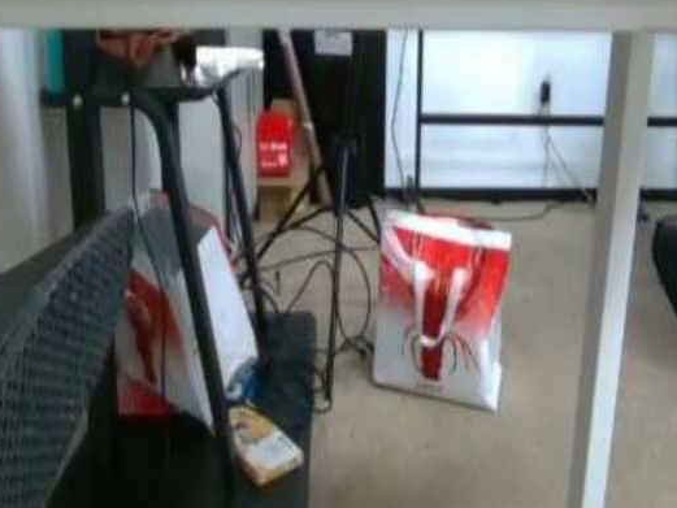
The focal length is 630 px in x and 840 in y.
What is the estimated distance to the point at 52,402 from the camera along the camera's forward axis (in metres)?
0.09

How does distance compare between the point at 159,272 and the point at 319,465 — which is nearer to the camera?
the point at 159,272

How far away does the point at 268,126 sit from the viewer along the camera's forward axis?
2563mm

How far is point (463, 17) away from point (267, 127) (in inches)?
92.62

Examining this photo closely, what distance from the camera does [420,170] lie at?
2.97 m

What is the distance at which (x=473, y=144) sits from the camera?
3.00m

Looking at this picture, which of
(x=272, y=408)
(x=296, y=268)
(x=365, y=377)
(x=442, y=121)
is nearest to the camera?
(x=272, y=408)

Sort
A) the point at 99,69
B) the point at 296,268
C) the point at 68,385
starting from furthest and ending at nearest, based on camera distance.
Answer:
the point at 296,268, the point at 99,69, the point at 68,385

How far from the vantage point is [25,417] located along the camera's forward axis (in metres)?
0.09

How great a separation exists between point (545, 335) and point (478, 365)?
0.46 m

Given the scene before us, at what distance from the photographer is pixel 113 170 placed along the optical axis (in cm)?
128.9

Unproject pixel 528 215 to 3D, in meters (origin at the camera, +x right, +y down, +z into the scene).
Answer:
(0.855, -0.133, 2.852)

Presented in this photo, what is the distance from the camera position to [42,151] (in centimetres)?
100.4

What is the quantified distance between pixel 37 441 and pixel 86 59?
95.6cm

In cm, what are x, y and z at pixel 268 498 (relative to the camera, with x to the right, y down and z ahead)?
(-11.7, 30.6, 108.0)

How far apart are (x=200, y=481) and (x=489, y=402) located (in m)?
0.70

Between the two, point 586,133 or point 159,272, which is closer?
point 159,272

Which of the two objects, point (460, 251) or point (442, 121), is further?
point (442, 121)

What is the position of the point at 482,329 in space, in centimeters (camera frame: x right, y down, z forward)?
(32.5, 12.7, 143.9)

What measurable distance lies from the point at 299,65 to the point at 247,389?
1746 mm

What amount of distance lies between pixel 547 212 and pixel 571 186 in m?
0.25

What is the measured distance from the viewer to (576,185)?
3.05 metres

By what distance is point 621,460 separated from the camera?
1.32 m
